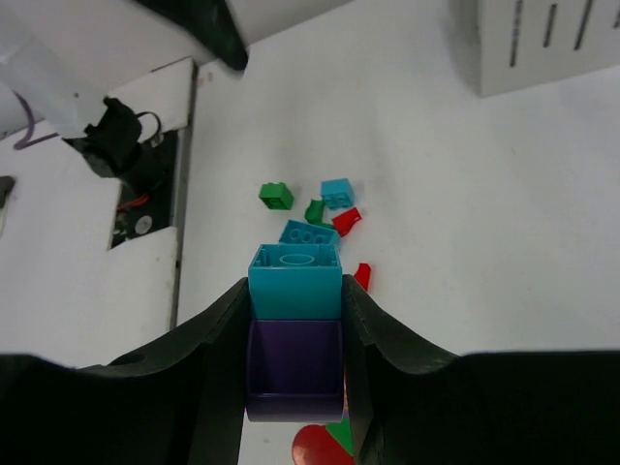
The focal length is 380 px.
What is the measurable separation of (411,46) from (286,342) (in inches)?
20.97

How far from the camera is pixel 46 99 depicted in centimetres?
42.5

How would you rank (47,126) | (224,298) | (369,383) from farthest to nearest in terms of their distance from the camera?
(47,126) > (224,298) > (369,383)

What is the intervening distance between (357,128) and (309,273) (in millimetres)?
412

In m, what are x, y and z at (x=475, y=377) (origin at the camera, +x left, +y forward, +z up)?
(-0.015, 0.034, -0.013)

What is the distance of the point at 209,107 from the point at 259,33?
0.597ft

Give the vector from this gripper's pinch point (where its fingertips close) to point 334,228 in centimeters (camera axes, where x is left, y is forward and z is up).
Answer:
(-3.1, 29.0, 2.7)

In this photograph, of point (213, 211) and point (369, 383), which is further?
point (213, 211)

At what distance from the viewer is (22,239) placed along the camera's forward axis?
683 millimetres

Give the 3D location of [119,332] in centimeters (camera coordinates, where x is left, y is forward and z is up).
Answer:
(25.0, 49.4, -12.6)

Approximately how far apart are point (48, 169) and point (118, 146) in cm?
38.2

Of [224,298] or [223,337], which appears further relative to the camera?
[224,298]

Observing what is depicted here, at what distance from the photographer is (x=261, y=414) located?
0.126 meters

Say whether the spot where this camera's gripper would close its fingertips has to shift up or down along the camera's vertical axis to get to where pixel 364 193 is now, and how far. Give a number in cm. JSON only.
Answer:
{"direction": "up", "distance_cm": 6.9}

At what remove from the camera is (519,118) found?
42.6 cm

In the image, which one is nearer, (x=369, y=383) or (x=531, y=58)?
(x=369, y=383)

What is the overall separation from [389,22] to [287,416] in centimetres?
61.2

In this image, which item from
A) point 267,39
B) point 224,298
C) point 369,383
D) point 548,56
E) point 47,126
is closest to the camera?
point 369,383

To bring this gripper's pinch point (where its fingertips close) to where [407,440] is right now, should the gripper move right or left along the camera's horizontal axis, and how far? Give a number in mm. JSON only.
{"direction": "right", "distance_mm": 19}

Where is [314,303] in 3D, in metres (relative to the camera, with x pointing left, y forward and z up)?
(-0.001, 0.134, -0.024)

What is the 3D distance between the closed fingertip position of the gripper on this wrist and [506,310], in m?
0.269

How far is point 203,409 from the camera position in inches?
2.92

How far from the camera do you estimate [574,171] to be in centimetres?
37.7

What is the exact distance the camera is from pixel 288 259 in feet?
0.506

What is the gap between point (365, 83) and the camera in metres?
0.541

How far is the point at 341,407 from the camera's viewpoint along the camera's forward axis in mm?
126

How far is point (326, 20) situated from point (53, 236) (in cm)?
59.4
